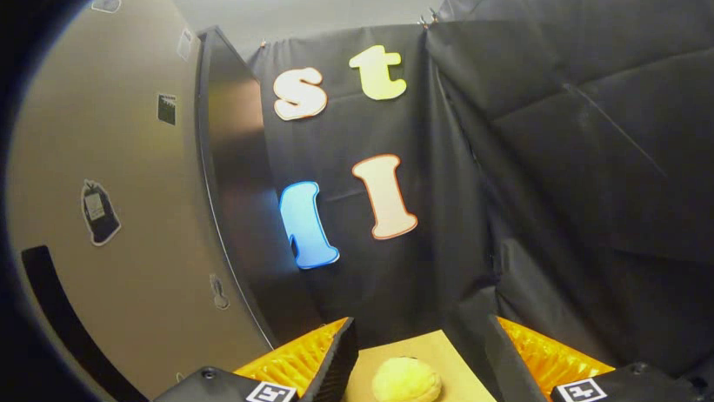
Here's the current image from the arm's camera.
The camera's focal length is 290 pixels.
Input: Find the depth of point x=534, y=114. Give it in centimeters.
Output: About 51.9 centimeters
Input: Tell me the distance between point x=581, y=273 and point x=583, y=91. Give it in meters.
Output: About 0.487 meters
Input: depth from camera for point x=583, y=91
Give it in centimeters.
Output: About 35.1 centimeters
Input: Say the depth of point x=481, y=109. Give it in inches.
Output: About 29.9 inches
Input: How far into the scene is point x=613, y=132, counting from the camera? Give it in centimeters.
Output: About 30.9 centimeters
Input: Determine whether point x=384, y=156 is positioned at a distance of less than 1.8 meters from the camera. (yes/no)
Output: Yes
